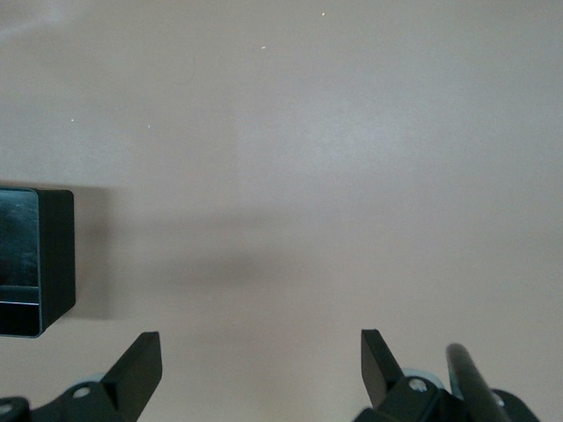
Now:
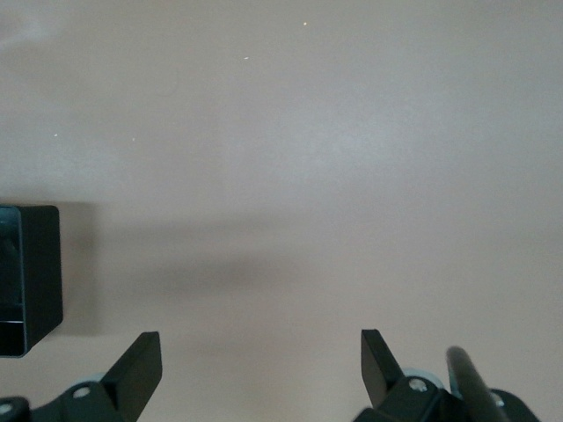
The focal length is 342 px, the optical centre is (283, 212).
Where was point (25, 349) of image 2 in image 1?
[41, 330]
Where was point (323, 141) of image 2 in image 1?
[337, 132]
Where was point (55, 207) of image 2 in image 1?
[70, 192]
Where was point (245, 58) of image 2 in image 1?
[262, 47]
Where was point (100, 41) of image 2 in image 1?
[118, 27]
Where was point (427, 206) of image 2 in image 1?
[439, 200]
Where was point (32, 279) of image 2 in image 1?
[48, 261]
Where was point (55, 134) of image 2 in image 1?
[72, 120]
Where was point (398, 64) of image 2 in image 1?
[416, 57]
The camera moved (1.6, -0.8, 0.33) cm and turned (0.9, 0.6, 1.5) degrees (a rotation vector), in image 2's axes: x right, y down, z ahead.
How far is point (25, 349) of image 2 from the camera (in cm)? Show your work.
Same point in image 1: (41, 330)
Lens distortion: small
With the camera's turn undone = (41, 330) rotated by (-0.9, -0.6, -1.5) degrees = (37, 343)
Disparity in x = 37 − 25 = 12 px
Pixels from centre = 37 − 283 = -246 px
Depth = (focal length × move right − pixels from centre × move ahead) ÷ disparity = (342 × 1.6 − (-246) × 0.33) ÷ 12 = (547.2 − (-81.18)) ÷ 12 = 628.38 ÷ 12 = 52.4 cm
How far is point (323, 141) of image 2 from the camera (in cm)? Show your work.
Same point in image 1: (337, 132)
Lens distortion: small
With the camera's turn undone = (337, 132) rotated by (-0.9, -0.6, -1.5) degrees = (331, 136)
Disparity in x = 331 − 323 = 8 px, too small to triangulate
Depth ≈ 58.9 cm
